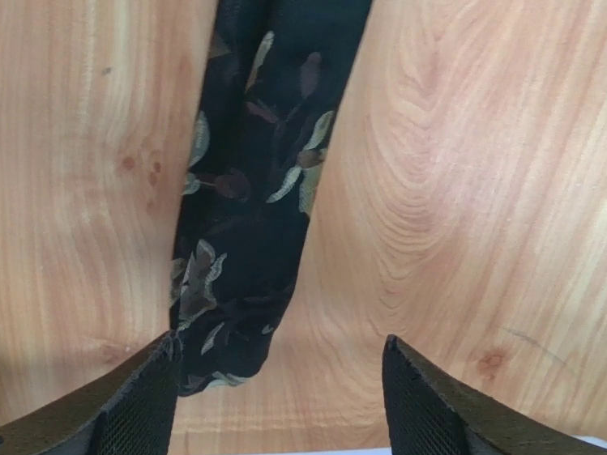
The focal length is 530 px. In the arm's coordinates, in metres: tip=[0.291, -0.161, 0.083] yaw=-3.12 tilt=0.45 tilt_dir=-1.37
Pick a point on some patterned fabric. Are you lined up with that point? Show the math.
Patterned fabric: pixel (288, 28)
Spot straight below the gripper: (297, 259)
Offset right in the picture ≈ -0.004 m
Offset up in the picture ≈ 0.084 m
Picture right, in the arm's axes = (cos(yaw), sin(yaw)) = (cos(-3.12), sin(-3.12)) = (-1.000, -0.022)
Picture up, in the arm's axes = (-sin(yaw), cos(yaw)) = (0.022, -1.000)
Move = offset right × picture right + offset up × picture up = -0.004 × (-1.000, -0.022) + 0.084 × (0.022, -1.000) = (0.006, -0.084) m
Target = tip + move = (0.291, -0.161) + (0.006, -0.084) = (0.297, -0.245) m
Distance to move = √(0.006² + (-0.084)²) = 0.084 m
Lined up (within 0.02 m)? 0.084 ≥ 0.02, so no
